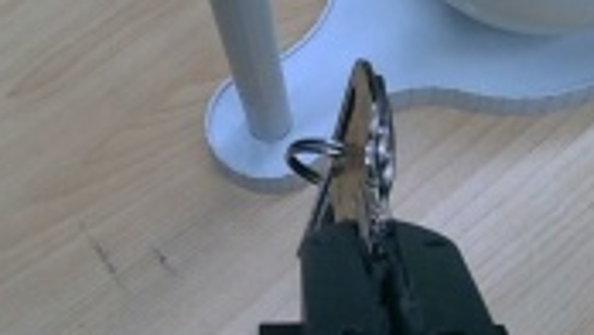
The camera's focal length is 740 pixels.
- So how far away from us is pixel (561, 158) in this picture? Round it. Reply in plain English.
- About 33 centimetres from the camera.
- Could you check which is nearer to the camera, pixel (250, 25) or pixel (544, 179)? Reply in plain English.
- Pixel (250, 25) is in front.
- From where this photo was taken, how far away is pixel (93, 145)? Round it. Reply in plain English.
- 35 centimetres, roughly.
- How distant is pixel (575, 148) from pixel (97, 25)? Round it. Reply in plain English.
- They're about 24 centimetres apart.
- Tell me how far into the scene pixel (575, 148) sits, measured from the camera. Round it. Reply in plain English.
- About 33 centimetres.
